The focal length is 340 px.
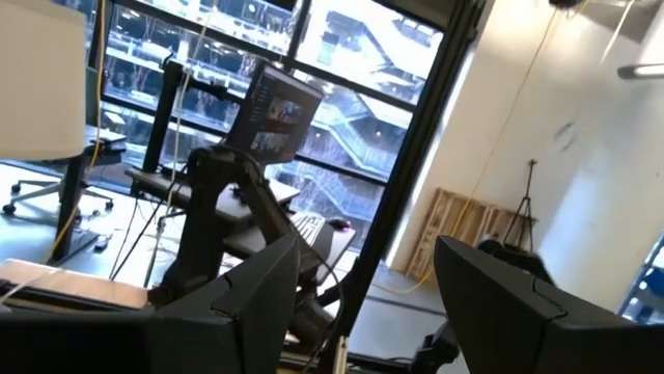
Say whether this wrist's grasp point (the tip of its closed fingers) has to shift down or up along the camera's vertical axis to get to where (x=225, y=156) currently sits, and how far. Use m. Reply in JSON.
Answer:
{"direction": "up", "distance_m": 0.080}

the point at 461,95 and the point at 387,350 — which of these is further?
the point at 461,95

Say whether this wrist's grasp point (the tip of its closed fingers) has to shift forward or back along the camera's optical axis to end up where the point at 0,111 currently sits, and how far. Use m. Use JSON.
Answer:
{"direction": "forward", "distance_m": 0.303}

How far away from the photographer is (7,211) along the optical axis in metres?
2.333

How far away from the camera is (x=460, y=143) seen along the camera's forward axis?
3427 mm

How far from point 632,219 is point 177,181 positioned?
3.915 metres

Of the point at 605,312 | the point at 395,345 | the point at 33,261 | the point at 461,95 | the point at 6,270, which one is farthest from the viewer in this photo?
the point at 461,95

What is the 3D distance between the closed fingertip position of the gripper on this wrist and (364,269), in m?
0.608

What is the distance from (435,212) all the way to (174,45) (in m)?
3.013

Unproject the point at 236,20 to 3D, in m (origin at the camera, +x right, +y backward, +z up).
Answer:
(-0.904, -3.042, 1.549)

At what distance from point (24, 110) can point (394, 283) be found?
3407 millimetres

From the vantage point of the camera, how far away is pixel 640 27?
10.089ft

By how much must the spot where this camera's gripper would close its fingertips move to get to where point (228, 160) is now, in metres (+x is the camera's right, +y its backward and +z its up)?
(-0.198, -0.482, 0.071)

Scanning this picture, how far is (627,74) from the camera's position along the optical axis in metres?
2.965

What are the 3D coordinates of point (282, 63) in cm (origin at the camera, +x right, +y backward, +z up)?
(-50.1, -319.7, 120.5)

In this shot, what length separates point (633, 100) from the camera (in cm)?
311.9

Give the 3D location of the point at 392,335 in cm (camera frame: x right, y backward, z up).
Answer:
(43.9, -255.5, -110.4)

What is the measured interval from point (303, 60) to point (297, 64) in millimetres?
92

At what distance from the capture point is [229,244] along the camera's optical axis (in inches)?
42.71

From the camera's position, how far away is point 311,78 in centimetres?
332.9

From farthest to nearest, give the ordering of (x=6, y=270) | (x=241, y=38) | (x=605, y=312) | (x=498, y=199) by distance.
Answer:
(x=498, y=199)
(x=241, y=38)
(x=6, y=270)
(x=605, y=312)

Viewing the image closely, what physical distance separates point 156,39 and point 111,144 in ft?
4.399

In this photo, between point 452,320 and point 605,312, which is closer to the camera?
point 605,312

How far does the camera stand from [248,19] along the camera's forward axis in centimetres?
305.1

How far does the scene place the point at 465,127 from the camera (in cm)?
338.8

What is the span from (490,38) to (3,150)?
3.670 meters

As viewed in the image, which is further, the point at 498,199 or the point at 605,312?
the point at 498,199
